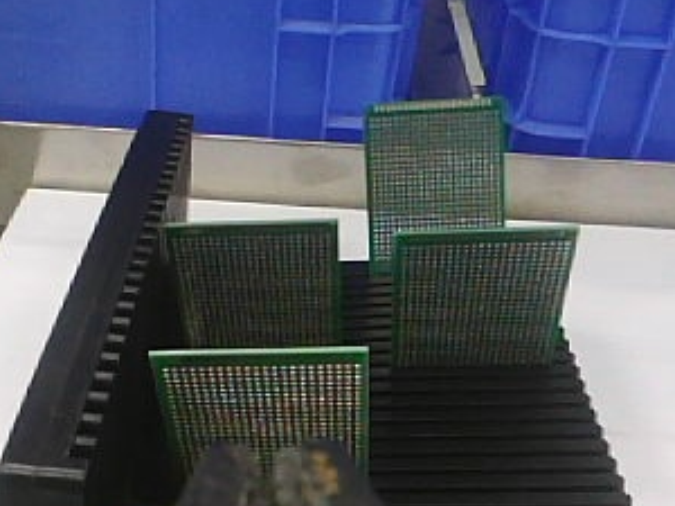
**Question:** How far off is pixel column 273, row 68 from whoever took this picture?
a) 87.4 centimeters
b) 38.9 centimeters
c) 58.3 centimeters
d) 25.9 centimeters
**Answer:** c) 58.3 centimeters

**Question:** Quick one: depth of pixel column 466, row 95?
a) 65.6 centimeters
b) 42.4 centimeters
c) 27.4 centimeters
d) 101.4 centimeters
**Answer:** a) 65.6 centimeters

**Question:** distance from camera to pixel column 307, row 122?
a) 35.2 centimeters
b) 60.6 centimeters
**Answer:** b) 60.6 centimeters

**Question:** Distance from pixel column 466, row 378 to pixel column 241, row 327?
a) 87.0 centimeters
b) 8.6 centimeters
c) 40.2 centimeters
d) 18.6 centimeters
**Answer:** b) 8.6 centimeters

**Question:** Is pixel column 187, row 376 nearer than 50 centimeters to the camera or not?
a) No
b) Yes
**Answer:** b) Yes

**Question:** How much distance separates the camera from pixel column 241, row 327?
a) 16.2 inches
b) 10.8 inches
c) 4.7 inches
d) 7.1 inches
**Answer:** a) 16.2 inches

